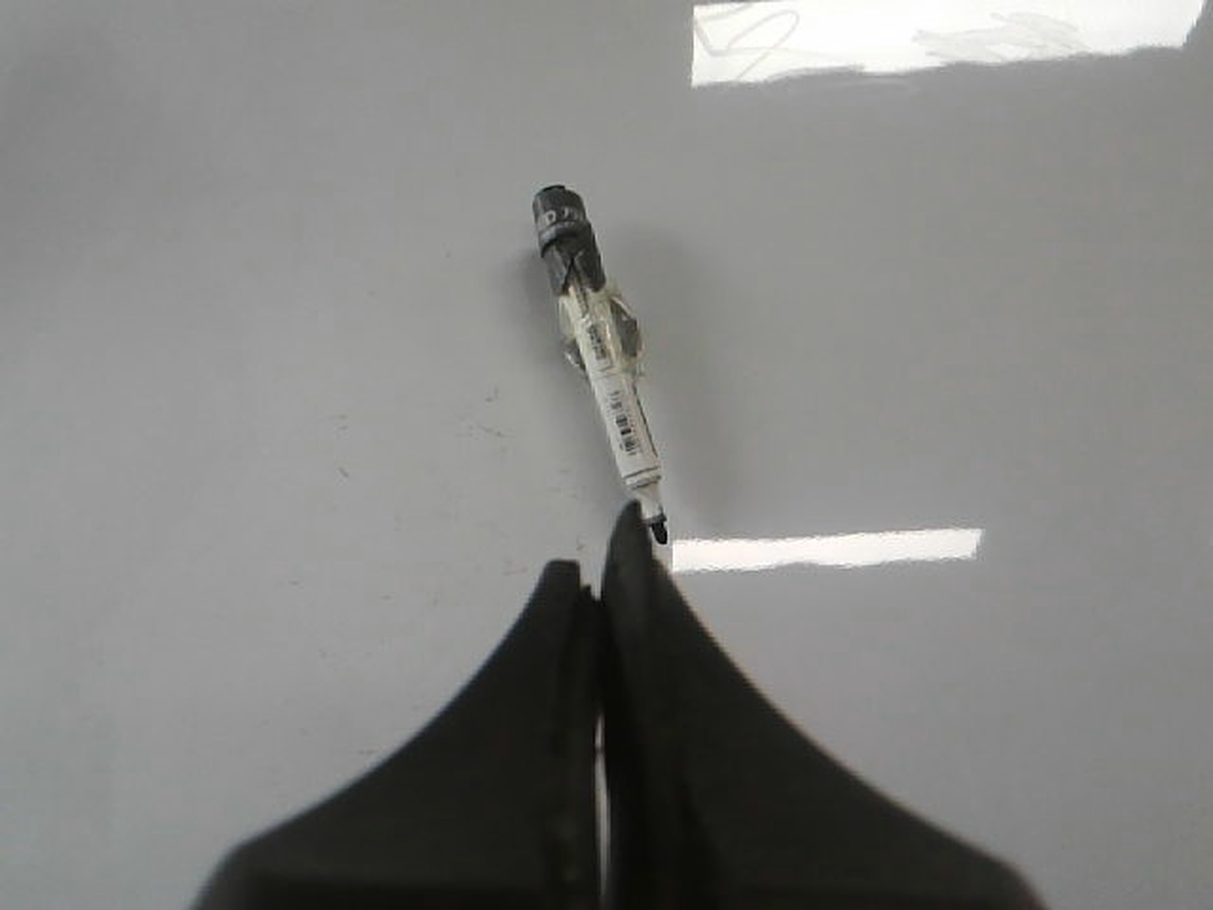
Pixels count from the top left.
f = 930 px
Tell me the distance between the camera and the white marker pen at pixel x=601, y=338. 338 mm.
